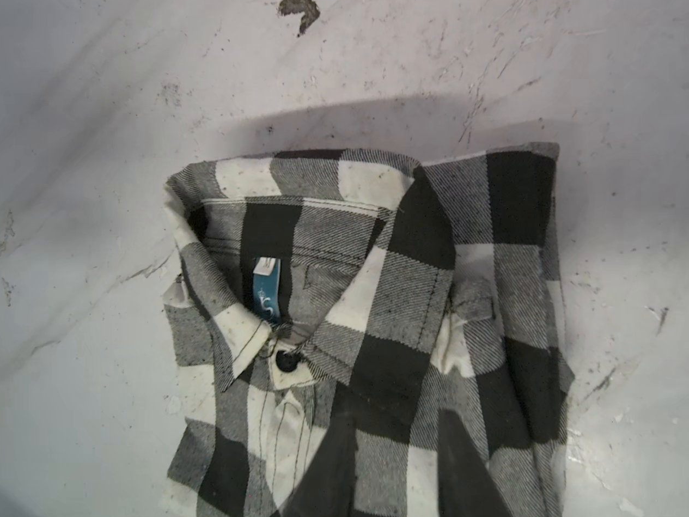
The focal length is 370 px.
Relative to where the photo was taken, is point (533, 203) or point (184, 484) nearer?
point (533, 203)

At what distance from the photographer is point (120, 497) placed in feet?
1.13

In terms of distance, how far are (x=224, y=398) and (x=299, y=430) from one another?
0.05 metres

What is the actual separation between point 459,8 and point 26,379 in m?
0.48

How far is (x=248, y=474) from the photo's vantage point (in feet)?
0.70

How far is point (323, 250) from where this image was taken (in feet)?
0.59

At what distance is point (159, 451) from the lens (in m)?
0.32

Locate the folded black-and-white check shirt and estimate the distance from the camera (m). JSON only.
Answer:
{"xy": [371, 267], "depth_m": 0.164}

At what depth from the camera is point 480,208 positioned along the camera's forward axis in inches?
6.16

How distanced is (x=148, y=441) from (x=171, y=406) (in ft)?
0.13

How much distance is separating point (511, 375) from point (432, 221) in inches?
2.71

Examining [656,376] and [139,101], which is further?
[139,101]

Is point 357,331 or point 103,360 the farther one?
point 103,360

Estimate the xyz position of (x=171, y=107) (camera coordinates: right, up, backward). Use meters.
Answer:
(-0.127, 0.107, -0.286)

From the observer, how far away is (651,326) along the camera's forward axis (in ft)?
0.50

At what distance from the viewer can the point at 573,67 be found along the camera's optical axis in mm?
156

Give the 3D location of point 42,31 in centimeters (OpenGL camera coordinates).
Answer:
(-27.4, 19.7, -35.9)

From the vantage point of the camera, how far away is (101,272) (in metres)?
0.34
